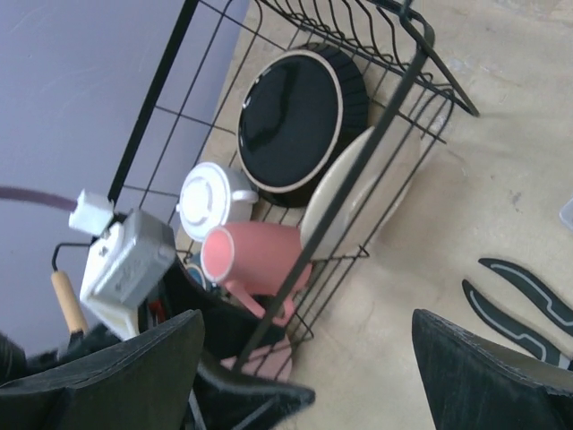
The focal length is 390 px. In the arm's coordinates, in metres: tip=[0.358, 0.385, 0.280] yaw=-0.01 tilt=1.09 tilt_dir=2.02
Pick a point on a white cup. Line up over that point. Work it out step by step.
White cup: at (218, 194)
Where the gripper would land: (493, 301)
Offset right in the image ≈ -0.297 m
Offset up in the image ≈ 0.131 m
Image right, in the arm's axes = (cos(yaw), sin(yaw)) = (cos(-0.01), sin(-0.01)) = (1.000, -0.010)
Image up, in the arm's axes = (-sin(yaw), cos(yaw)) = (0.010, 1.000)
Move = offset right · image right + offset up · image up = -0.297 · (1.000, -0.010) + 0.131 · (0.010, 1.000) = (-0.296, 0.134) m
Goal = tip + move = (0.358, 0.385) + (-0.296, 0.134) = (0.062, 0.519) m
Distance to move = √((-0.296)² + 0.134²) = 0.325 m
Lined up before the move (within 0.02 m)? 0.325 ≥ 0.02, so no
